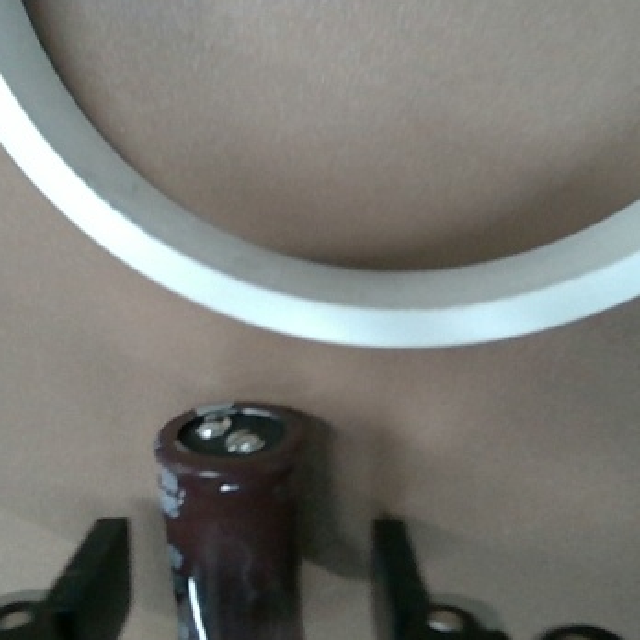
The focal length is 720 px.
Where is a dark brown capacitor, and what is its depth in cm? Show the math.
Pixel: (232, 571)
Edges: (170, 568), (298, 568)
Span in the image = 298 - 170 = 128 px
Actual span ≈ 2.5 cm
Depth = focal length · actual span / span in the image = 720 · 2.5 / 128 = 14.1 cm
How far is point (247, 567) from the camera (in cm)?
13.5
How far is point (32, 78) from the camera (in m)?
0.13
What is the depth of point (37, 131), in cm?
11.9
